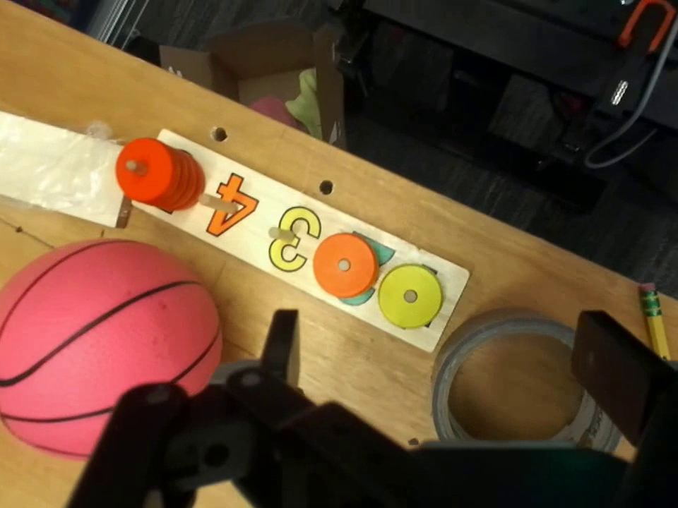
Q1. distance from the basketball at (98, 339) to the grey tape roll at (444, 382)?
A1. approx. 6.6 inches

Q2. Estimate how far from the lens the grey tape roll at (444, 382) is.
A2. approx. 10.4 inches

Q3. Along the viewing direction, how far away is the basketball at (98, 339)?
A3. approx. 9.1 inches

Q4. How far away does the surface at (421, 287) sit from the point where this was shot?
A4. approx. 11.5 inches

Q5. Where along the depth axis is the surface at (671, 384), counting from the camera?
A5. approx. 4.5 inches

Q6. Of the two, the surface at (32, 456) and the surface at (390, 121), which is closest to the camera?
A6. the surface at (32, 456)

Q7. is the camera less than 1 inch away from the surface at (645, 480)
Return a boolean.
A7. false

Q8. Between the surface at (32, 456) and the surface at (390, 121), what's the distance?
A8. approx. 38.7 inches

